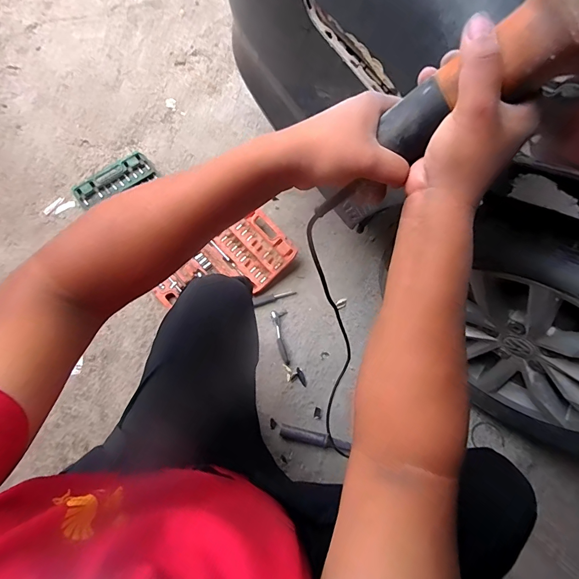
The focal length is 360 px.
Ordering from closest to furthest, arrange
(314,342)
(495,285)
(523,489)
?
(523,489) → (495,285) → (314,342)

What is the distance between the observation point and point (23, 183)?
1.181 meters

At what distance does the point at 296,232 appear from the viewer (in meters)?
1.160

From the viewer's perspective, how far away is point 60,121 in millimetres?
1263

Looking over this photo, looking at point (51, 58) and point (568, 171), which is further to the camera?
point (51, 58)

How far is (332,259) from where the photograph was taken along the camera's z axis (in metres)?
1.118

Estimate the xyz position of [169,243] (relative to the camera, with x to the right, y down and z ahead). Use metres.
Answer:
(-0.114, -0.043, 0.347)

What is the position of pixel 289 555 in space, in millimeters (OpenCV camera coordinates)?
(0, 213, 291)

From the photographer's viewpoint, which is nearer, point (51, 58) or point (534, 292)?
point (534, 292)

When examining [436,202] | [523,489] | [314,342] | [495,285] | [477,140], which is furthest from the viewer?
[314,342]

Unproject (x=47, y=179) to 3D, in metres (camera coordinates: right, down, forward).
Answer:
(-0.791, -0.360, 1.191)

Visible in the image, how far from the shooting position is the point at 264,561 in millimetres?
277

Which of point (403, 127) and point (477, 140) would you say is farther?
point (403, 127)

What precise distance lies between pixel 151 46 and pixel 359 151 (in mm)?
1498

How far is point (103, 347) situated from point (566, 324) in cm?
106.4

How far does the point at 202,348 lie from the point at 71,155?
3.259 feet

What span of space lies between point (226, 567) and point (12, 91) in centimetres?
167.4

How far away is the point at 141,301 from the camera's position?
3.444 ft

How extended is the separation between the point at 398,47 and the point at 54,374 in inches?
20.58

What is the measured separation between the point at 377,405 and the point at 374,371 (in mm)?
31

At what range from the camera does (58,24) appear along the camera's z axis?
1.452m

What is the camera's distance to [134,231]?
1.066ft

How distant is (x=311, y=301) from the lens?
107.8 cm
